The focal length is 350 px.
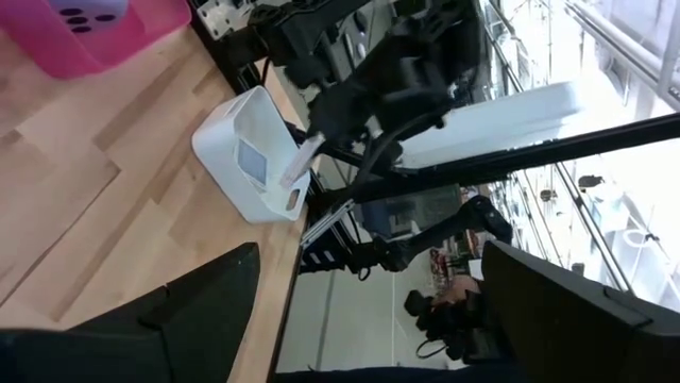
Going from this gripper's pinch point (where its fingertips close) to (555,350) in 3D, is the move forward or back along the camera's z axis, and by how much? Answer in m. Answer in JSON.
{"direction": "back", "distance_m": 0.033}

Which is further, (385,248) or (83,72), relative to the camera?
(385,248)

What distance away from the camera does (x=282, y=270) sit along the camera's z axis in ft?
2.09

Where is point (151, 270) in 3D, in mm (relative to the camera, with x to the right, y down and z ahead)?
(-217, 86, 387)

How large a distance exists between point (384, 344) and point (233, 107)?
3.33 metres

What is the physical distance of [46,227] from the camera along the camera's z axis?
0.983ft

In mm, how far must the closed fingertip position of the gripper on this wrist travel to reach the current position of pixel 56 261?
329

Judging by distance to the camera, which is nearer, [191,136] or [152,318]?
[152,318]

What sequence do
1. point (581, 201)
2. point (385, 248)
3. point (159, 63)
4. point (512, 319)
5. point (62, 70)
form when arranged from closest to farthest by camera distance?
point (512, 319), point (62, 70), point (159, 63), point (385, 248), point (581, 201)

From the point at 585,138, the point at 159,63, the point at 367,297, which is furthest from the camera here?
the point at 367,297

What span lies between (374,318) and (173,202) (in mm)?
3130

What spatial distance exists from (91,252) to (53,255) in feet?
0.11

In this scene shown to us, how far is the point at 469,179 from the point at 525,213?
4322mm

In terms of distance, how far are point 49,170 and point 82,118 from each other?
0.220 feet

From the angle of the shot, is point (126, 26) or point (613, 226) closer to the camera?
point (126, 26)

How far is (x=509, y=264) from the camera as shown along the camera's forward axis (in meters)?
0.09

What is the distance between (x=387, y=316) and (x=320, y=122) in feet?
11.54

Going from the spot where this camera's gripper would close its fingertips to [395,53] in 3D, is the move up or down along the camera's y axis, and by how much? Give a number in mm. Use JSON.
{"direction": "up", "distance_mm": 171}

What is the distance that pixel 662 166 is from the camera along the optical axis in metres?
3.33

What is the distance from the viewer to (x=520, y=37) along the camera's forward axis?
15.677 ft

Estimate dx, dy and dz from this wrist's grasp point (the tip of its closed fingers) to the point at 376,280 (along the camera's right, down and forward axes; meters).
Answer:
(0.341, 0.871, 3.479)

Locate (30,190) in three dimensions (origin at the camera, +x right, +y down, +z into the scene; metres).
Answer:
(-0.270, -0.003, 0.294)

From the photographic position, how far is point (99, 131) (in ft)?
1.19

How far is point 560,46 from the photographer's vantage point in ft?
14.07

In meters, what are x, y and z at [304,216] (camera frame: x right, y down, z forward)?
(-0.086, 0.048, 0.768)

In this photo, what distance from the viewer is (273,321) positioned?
58.1 centimetres

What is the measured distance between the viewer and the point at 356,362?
2756 millimetres
